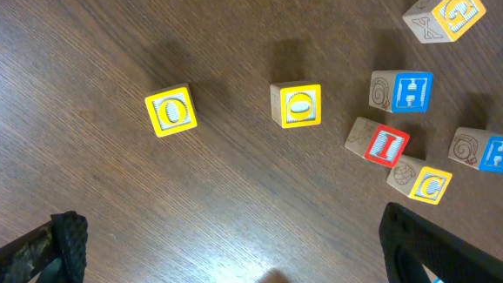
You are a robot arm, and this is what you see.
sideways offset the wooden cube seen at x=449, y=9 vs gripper 16.1 centimetres to the right
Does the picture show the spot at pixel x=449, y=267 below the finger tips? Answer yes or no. Yes
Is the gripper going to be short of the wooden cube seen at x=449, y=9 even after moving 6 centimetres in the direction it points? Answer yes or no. Yes
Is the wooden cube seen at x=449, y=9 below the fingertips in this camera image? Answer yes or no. No
